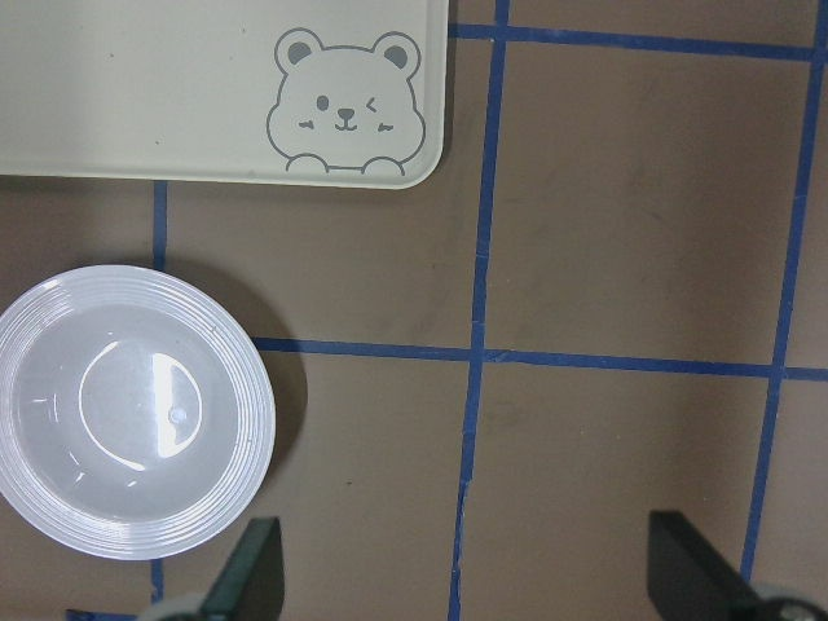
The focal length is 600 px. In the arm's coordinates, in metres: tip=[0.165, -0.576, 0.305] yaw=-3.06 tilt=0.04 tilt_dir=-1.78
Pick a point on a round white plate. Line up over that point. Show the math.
Round white plate: at (139, 413)
Going straight down, the gripper lands at: (428, 356)
Offset right in the image ≈ -0.226 m
Offset up in the image ≈ -0.040 m
Image right, in the arm's axes = (cos(yaw), sin(yaw)) = (cos(-3.06), sin(-3.06)) = (-0.997, -0.082)
Image up, in the arm's axes = (-sin(yaw), cos(yaw)) = (0.082, -0.997)
Move = offset right × image right + offset up × image up = -0.226 × (-0.997, -0.082) + (-0.040) × (0.082, -0.997) = (0.222, 0.058) m
New position = tip + move = (0.165, -0.576) + (0.222, 0.058) = (0.387, -0.518) m
Length of the move = √(0.222² + 0.058²) = 0.229 m
Already lined up (within 0.02 m)? 0.229 ≥ 0.02, so no
